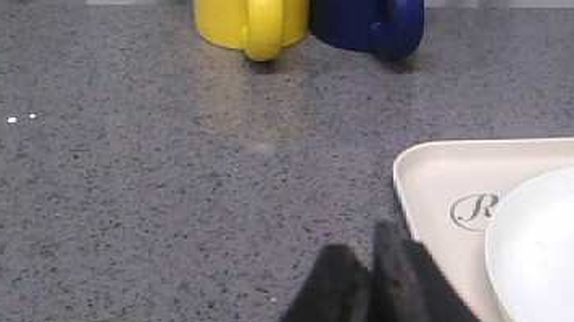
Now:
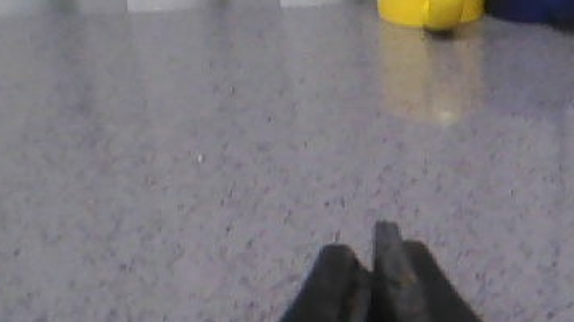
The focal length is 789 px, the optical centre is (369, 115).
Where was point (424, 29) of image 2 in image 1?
[243, 55]
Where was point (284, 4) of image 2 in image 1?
[90, 1]
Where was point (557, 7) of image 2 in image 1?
[379, 40]
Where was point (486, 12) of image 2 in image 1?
[309, 31]
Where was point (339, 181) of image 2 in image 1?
[130, 308]
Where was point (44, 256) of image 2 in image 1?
out of view
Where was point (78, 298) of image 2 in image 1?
out of view
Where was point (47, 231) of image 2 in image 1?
out of view
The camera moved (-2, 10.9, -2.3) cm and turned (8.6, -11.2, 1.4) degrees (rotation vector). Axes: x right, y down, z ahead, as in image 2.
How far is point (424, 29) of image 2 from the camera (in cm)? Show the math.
Match in image 1: (243, 55)
Lens distortion: small
With the camera's turn undone = (243, 55) rotated by (-8.6, 11.2, -1.4) degrees = (399, 175)
Parallax in y = 175 - 29 = 146 px
Pixels from centre = 175 - 115 = 60 px
Depth = (focal length · move down - pixels from centre · move ahead) / parallax = (789 · 10.9 - 60 · (-2.3)) / 146 = (8600.1 - (-138)) / 146 = 8738.1 / 146 = 59.9 cm
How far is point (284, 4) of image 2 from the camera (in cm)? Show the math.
Match in image 1: (90, 1)
Lens distortion: small
With the camera's turn undone = (90, 1) rotated by (-8.6, 11.2, -1.4) degrees = (255, 128)
Parallax in y = 128 - 4 = 124 px
Pixels from centre = 128 - 115 = 13 px
Depth = (focal length · move down - pixels from centre · move ahead) / parallax = (789 · 10.9 - 13 · (-2.3)) / 124 = (8600.1 - (-29.9)) / 124 = 8630 / 124 = 69.6 cm
